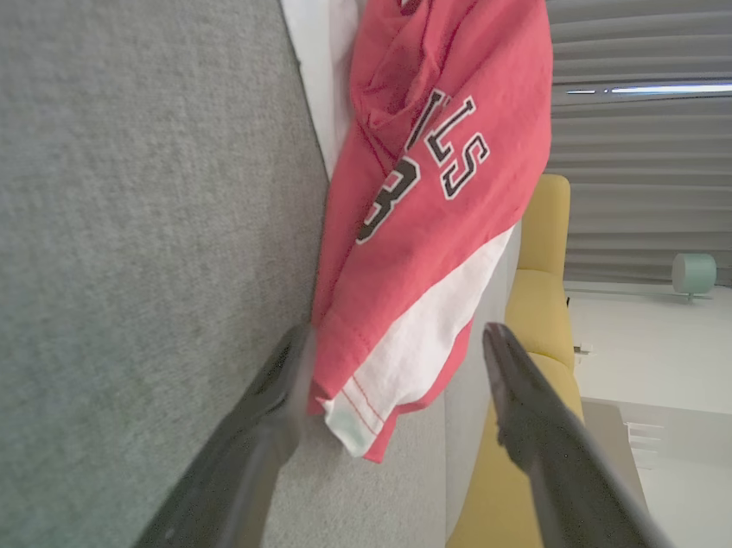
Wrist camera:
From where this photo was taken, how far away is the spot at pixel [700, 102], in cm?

282.0 centimetres

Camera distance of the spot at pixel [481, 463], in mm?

1050 millimetres

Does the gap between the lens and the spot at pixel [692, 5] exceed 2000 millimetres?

Yes

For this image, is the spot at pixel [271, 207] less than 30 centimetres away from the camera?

Yes

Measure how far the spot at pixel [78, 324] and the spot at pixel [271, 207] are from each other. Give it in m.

0.061 metres

